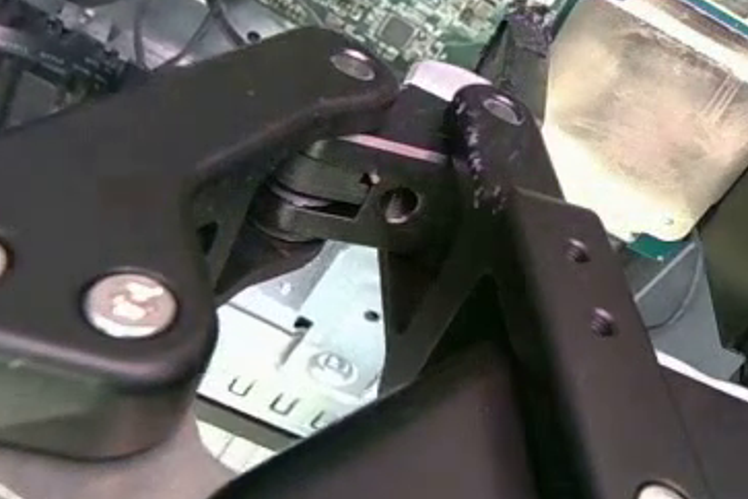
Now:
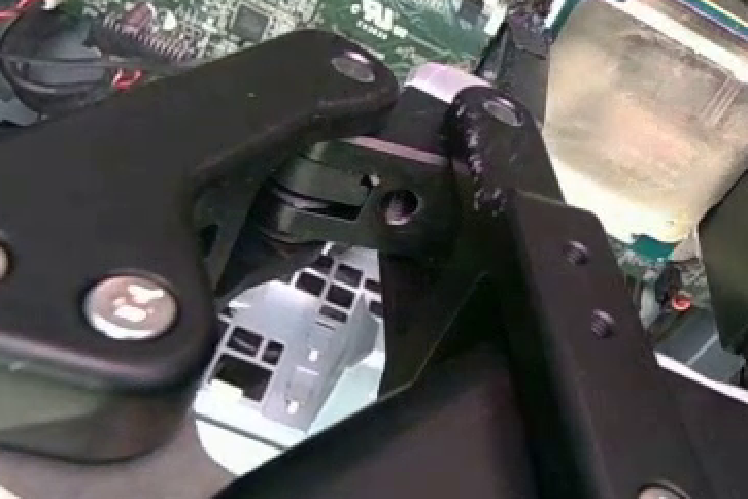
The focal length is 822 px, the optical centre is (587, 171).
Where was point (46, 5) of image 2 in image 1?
out of view
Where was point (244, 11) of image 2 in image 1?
out of view
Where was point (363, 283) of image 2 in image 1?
hidden
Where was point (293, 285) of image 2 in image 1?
hidden
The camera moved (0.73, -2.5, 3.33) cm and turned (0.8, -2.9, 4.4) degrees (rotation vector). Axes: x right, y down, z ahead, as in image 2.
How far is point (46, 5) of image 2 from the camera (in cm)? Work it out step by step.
Same point in image 1: out of view, so can't triangulate
Estimated depth ≈ 27.4 cm
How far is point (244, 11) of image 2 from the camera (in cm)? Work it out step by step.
Same point in image 1: out of view, so can't triangulate
Estimated depth ≈ 28.2 cm
